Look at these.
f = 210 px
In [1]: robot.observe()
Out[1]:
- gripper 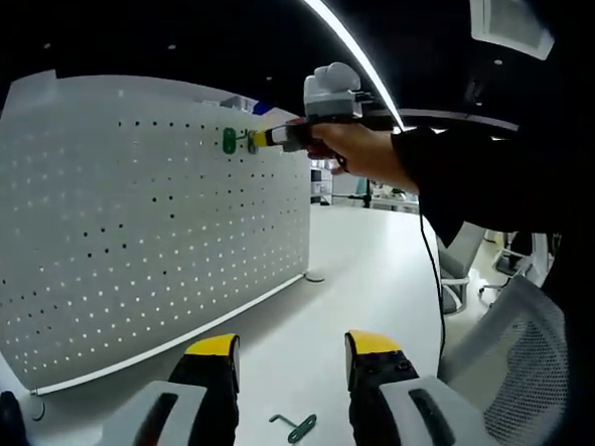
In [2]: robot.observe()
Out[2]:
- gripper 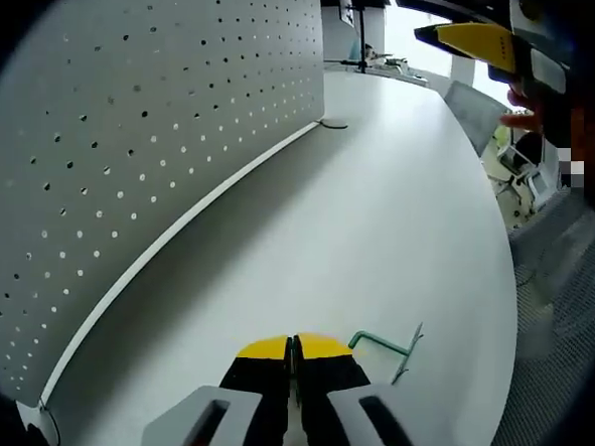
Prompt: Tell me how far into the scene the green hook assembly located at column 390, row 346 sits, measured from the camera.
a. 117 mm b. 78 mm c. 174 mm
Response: a

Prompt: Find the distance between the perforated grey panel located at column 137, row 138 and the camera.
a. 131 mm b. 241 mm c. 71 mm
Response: a

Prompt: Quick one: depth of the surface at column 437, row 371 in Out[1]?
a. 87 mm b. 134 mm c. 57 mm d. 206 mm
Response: d

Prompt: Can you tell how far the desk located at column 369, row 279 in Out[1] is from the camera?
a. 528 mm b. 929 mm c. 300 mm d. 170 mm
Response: a

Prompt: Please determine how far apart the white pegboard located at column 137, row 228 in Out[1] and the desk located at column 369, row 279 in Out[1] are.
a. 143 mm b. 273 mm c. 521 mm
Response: c

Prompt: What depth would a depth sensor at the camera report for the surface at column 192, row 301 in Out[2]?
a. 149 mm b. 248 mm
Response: a

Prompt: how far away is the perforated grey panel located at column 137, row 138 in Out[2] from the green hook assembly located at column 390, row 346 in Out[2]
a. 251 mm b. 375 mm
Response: a

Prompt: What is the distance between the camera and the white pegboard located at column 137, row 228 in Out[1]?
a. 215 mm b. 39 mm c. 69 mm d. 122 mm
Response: a

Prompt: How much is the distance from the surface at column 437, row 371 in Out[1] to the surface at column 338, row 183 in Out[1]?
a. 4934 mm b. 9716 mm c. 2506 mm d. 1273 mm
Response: a

